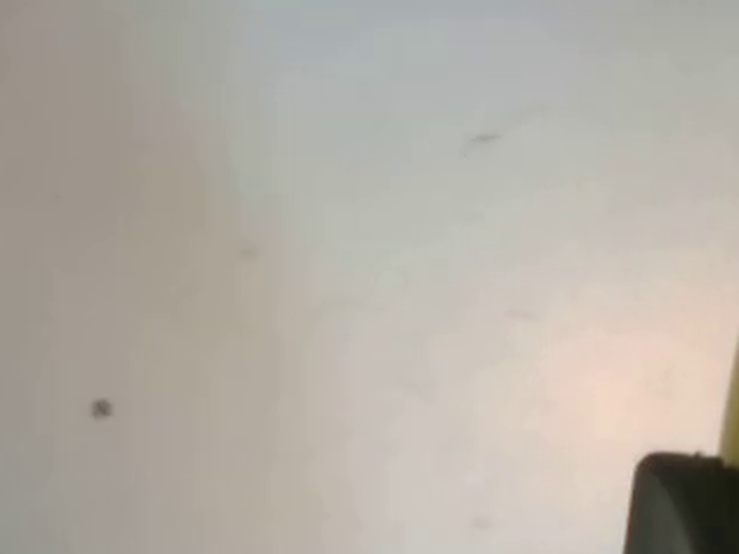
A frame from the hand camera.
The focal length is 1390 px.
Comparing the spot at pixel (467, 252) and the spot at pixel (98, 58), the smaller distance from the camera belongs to the spot at pixel (98, 58).
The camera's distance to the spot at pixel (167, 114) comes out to 27 cm.
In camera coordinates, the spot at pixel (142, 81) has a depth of 27 cm.
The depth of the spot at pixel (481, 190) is 31 cm.
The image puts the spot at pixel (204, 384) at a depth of 26 cm.
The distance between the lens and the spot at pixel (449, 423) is 29 cm.
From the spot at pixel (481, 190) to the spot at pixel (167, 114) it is 8 cm.
